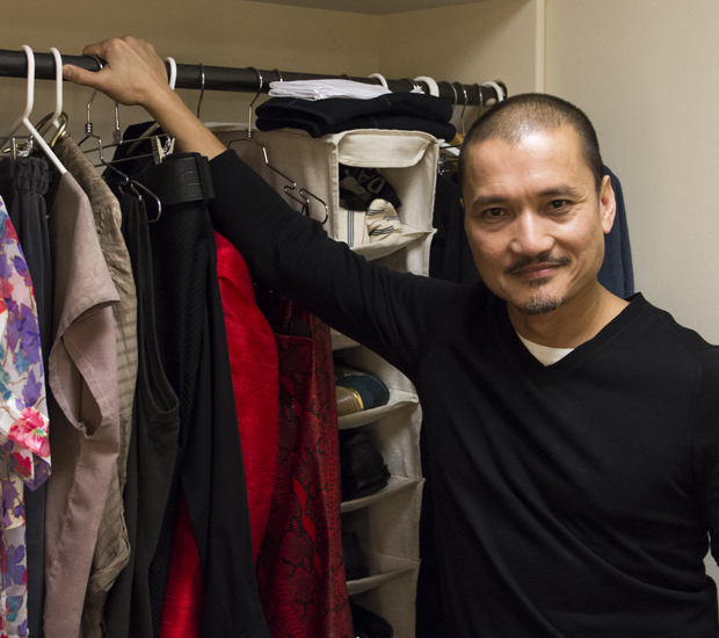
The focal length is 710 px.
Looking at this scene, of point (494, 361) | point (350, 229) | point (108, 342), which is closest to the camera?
point (108, 342)

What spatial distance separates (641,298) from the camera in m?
1.09

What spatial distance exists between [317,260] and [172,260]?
0.25 m

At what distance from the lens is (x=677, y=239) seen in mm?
1521

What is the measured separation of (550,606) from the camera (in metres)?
1.06

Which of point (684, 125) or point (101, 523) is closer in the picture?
point (101, 523)

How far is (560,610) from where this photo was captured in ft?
3.46

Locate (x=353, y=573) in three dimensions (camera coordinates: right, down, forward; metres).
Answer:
(-0.01, 0.55, 1.54)

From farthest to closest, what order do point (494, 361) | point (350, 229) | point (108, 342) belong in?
point (350, 229)
point (494, 361)
point (108, 342)

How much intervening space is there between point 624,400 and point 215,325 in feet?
2.04

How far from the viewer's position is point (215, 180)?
4.00ft

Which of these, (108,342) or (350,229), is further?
(350,229)

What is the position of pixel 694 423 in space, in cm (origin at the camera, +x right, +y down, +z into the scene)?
(46, 15, 99)

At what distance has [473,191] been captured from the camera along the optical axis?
1.07 meters

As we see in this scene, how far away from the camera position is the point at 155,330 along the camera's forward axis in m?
1.09

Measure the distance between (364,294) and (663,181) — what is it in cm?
75

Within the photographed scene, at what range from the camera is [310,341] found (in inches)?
51.1

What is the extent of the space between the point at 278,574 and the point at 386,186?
2.57 feet

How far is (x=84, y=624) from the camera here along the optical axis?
3.47 feet

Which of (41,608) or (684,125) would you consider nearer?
(41,608)

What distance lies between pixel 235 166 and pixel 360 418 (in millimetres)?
556

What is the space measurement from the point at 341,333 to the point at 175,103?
51 centimetres

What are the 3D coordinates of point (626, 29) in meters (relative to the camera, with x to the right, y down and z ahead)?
(0.58, -0.63, 1.54)
